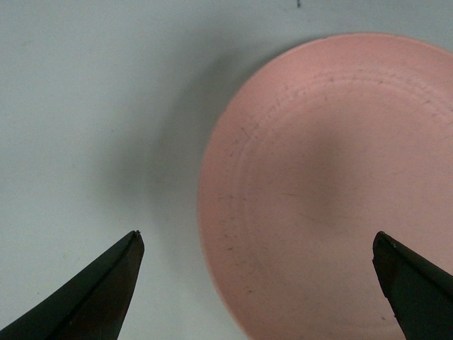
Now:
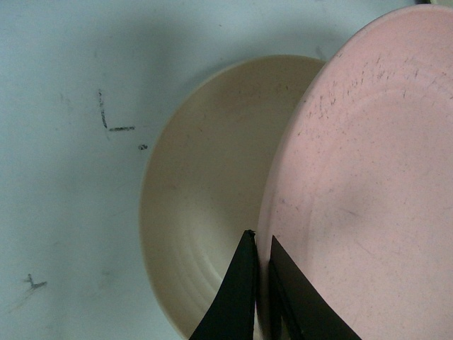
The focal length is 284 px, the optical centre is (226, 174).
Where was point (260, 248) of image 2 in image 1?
on the gripper
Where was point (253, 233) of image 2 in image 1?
on the gripper
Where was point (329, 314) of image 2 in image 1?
on the gripper
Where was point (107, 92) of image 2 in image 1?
out of view
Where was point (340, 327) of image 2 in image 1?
on the gripper
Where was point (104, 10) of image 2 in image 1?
out of view
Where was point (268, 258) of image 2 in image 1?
on the gripper
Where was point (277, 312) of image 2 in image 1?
on the gripper
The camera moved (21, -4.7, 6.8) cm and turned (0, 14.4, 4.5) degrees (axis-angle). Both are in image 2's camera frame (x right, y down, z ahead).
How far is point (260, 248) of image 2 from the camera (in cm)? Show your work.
In image 1: it moves with the camera, so can't triangulate
Depth by eye ≈ 8.8 cm
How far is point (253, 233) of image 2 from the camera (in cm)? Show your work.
In image 1: it moves with the camera, so can't triangulate
Depth by eye ≈ 9.5 cm
